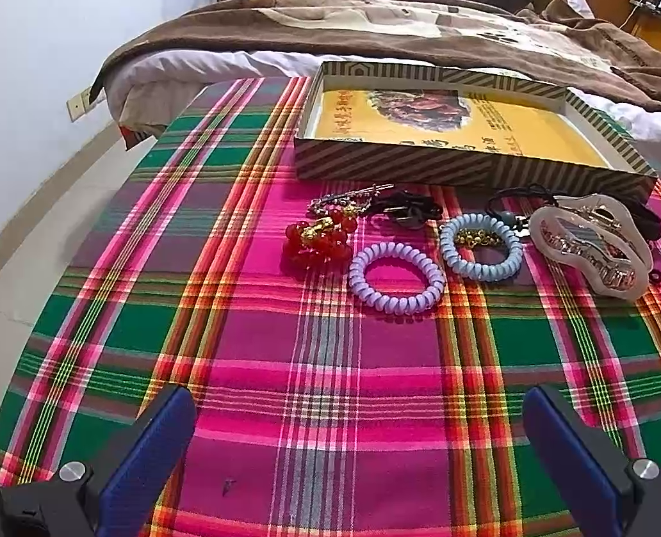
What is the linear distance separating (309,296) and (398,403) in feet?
0.257

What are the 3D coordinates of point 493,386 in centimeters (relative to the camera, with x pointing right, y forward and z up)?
(7.8, 17.2, -5.7)

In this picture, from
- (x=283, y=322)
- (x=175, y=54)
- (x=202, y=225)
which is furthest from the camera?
(x=175, y=54)

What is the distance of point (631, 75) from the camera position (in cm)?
90.6

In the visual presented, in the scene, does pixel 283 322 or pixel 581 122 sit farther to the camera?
pixel 581 122

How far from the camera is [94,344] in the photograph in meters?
0.191

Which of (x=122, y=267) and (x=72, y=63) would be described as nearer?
(x=122, y=267)

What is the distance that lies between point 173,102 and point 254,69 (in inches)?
7.70

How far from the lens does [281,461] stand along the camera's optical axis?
150mm

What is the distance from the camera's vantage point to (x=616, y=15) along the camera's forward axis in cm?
142.5

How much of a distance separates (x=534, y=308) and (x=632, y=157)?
0.808 feet

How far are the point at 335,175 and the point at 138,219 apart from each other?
15.5 cm

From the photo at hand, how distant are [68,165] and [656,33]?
2.887m

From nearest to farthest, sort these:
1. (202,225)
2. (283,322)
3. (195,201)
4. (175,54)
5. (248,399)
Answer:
(248,399), (283,322), (202,225), (195,201), (175,54)

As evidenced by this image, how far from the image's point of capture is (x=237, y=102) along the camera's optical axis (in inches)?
16.91

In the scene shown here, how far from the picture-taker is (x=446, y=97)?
433 millimetres

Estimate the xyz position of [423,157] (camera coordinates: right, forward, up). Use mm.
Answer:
(67, 276, 82)

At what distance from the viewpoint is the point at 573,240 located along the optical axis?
22.6 centimetres

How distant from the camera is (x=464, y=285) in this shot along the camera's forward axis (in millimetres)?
220

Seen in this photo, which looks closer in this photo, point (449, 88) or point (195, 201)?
point (195, 201)

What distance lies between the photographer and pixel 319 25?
0.916 meters

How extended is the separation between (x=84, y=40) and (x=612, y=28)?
2320 millimetres

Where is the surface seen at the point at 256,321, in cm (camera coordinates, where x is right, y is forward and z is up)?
(-3.9, 20.3, -2.8)
